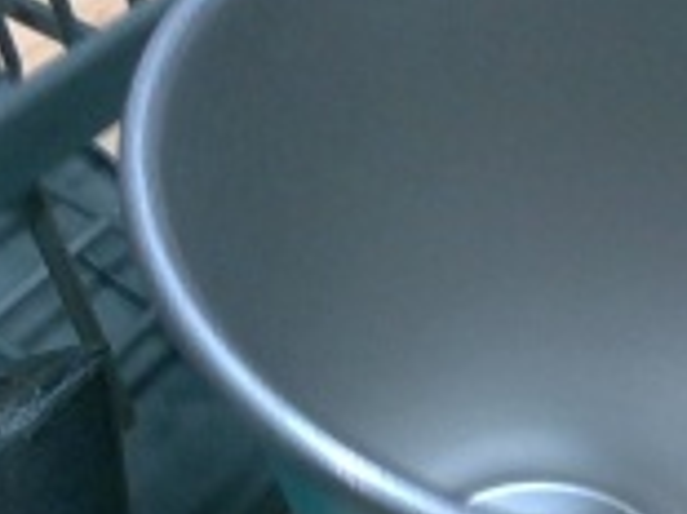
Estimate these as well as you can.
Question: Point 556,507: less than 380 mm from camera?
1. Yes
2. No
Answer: 1

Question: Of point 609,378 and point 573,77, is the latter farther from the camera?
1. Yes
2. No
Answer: 2

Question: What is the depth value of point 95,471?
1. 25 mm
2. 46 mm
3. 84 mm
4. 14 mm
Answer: 3

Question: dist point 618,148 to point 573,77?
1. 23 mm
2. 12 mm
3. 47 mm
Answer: 2

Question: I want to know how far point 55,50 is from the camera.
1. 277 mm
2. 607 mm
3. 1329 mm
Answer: 1

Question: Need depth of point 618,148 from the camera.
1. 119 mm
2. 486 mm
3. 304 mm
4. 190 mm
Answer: 1

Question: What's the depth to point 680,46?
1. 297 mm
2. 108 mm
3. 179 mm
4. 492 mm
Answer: 2

